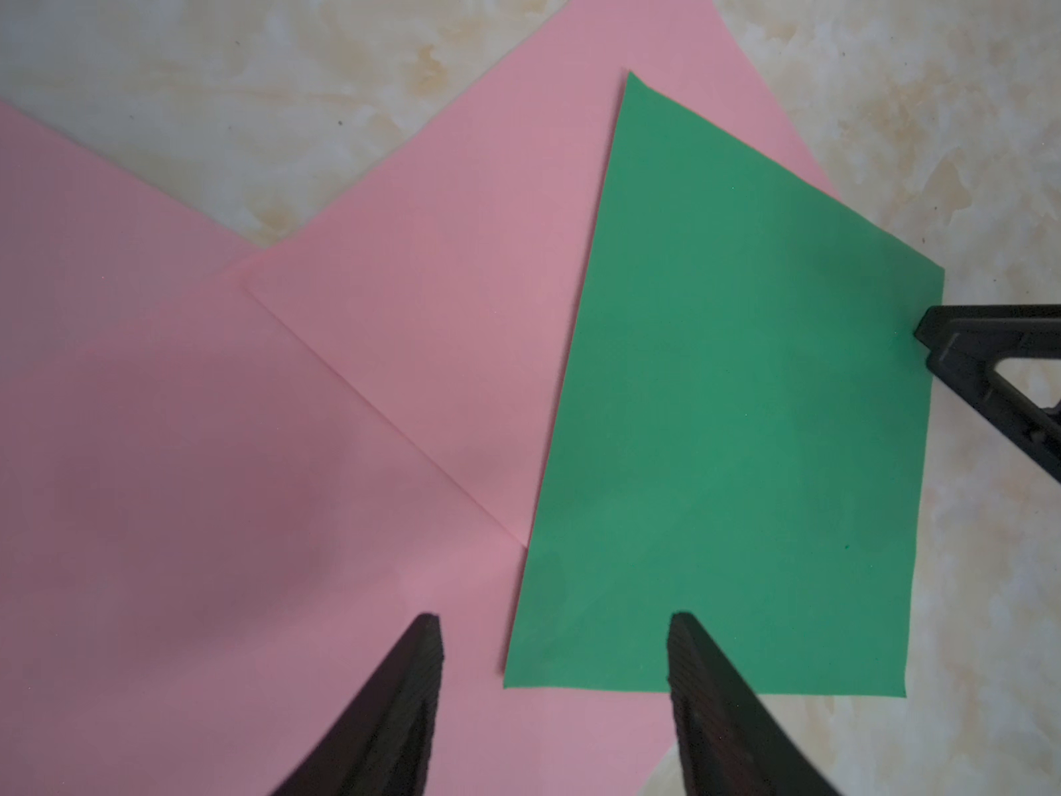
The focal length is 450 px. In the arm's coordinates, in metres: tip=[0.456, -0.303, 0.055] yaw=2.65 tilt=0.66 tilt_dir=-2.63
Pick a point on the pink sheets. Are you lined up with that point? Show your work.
Pink sheets: at (133, 517)
Where the gripper would land if it went straight down: (505, 579)
Error right in the picture ≈ -0.087 m
Error up in the picture ≈ 0.024 m
Picture right, in the arm's axes = (cos(yaw), sin(yaw)) = (cos(2.65), sin(2.65)) = (-0.882, 0.472)
Picture up, in the arm's axes = (-sin(yaw), cos(yaw)) = (-0.472, -0.882)
Move = error right × picture right + error up × picture up = -0.087 × (-0.882, 0.472) + 0.024 × (-0.472, -0.882) = (0.065, -0.062) m
New position = tip + move = (0.456, -0.303) + (0.065, -0.062) = (0.521, -0.365) m
Distance to move = √(0.065² + (-0.062)²) = 0.090 m
Lined up (within 0.02 m)? 0.090 ≥ 0.02, so no
